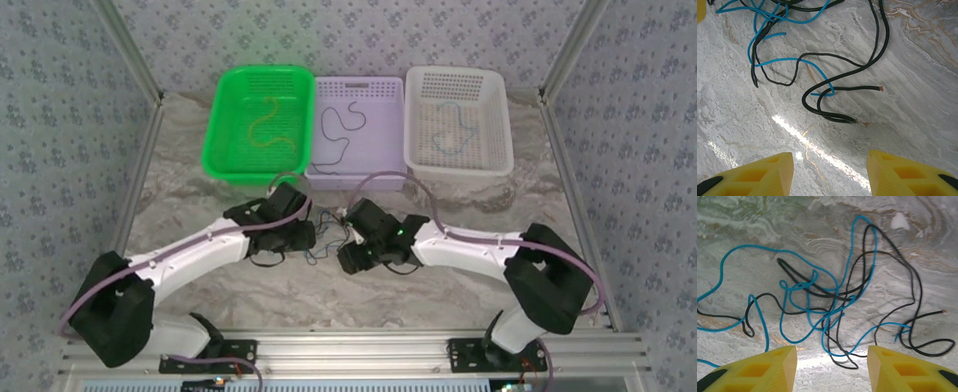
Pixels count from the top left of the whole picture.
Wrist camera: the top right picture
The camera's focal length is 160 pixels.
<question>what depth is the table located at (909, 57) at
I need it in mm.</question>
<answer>About 120 millimetres</answer>
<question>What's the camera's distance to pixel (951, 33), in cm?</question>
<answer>About 11 centimetres</answer>
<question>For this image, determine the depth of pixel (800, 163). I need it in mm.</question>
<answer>About 143 millimetres</answer>
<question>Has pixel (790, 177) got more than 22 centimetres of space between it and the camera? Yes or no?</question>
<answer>No</answer>
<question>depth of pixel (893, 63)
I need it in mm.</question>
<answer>About 123 millimetres</answer>
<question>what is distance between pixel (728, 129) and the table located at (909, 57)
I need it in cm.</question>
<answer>About 18 centimetres</answer>
